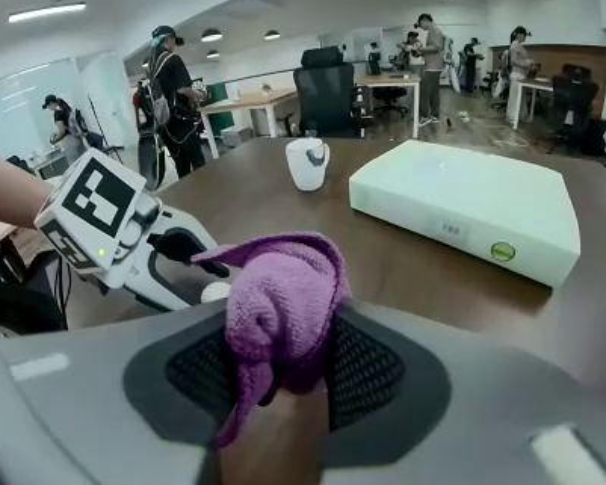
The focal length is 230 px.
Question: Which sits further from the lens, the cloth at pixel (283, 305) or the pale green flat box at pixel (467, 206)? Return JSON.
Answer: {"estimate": "pale green flat box"}

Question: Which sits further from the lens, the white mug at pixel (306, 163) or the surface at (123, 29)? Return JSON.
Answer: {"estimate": "surface at (123, 29)"}

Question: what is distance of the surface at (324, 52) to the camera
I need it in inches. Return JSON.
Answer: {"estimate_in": 55.8}

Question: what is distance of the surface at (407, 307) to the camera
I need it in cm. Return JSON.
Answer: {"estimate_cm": 24.7}

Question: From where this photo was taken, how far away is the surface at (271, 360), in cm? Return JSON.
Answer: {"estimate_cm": 9.6}

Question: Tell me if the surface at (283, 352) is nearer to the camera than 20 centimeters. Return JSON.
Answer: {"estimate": true}

